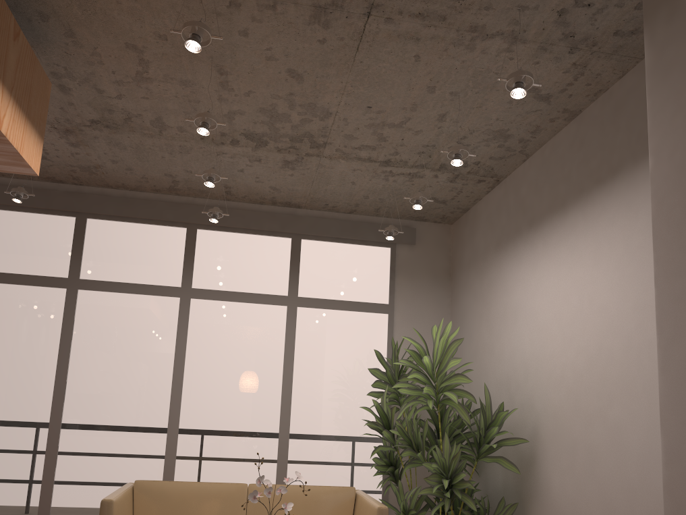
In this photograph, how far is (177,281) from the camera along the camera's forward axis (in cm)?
568

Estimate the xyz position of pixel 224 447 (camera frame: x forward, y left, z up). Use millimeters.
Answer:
(5360, 1100, -1756)

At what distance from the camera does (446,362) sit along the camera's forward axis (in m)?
4.27

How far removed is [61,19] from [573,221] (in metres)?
3.27

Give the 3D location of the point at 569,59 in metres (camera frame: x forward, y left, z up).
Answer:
(3.49, -1.28, 1.11)

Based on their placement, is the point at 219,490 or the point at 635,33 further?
the point at 219,490

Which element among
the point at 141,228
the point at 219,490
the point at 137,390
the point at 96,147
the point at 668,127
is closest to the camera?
the point at 668,127

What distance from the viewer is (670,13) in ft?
7.07

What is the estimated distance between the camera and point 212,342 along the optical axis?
5584 mm

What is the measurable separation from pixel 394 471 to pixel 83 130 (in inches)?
144

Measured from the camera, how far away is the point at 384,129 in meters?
4.38

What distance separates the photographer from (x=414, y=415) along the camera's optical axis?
410cm

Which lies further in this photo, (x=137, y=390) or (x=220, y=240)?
(x=220, y=240)

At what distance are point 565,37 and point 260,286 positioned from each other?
11.5 ft

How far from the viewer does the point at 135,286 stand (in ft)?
18.3

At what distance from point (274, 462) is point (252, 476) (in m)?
0.24

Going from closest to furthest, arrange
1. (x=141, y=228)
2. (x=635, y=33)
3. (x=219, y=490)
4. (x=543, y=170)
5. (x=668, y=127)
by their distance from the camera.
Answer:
1. (x=668, y=127)
2. (x=635, y=33)
3. (x=219, y=490)
4. (x=543, y=170)
5. (x=141, y=228)

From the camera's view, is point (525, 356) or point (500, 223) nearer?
point (525, 356)

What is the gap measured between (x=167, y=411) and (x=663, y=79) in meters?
4.68

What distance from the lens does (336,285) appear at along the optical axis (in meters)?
5.94

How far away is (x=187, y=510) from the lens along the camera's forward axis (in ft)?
13.2

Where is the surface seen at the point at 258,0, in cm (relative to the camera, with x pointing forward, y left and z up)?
(314, 43, 129)

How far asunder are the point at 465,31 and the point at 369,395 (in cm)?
329
